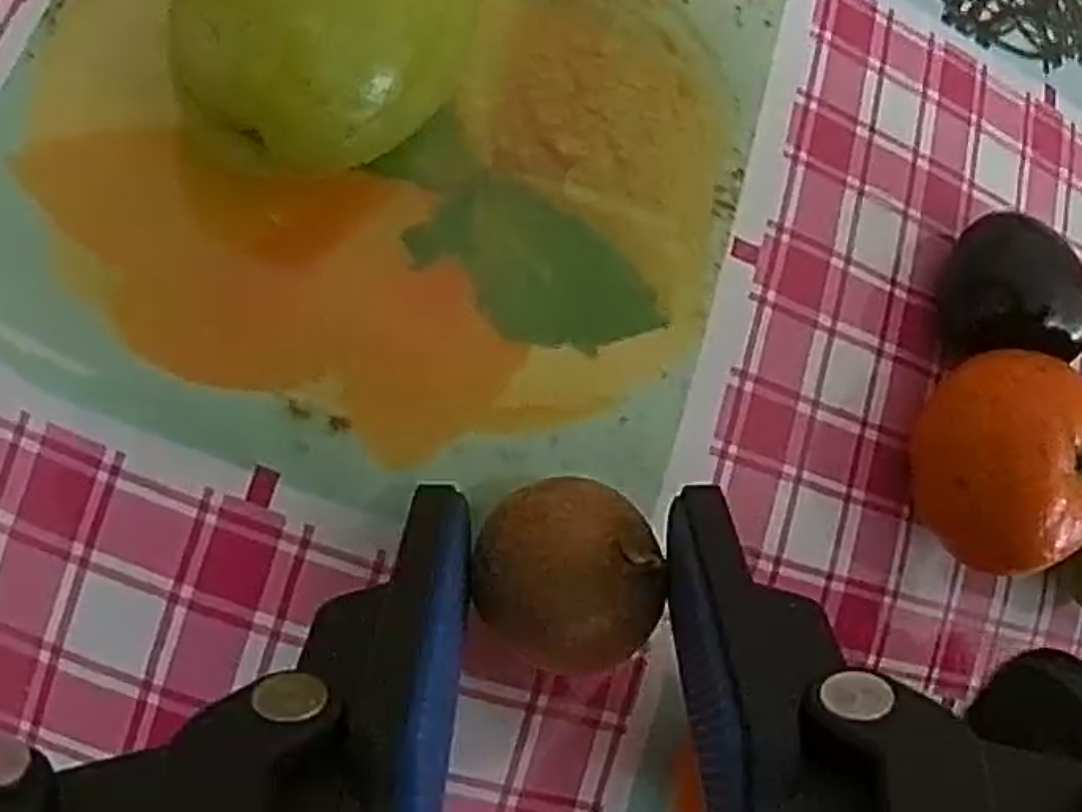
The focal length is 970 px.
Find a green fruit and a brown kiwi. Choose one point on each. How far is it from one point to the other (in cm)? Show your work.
Green fruit: at (321, 19), depth ≈ 10.6 cm
Brown kiwi: at (566, 575), depth ≈ 11.5 cm
Offset in the image plane ≈ 7.2 cm
Depth offset = 11.5 − 10.6 = 0.9 cm
Distance = √(offset in the image plane² + depth offset²) = √(7.2² + 0.9²) = 7.3 cm
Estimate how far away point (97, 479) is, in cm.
11.5
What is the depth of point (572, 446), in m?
0.138
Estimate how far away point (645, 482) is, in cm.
14.0
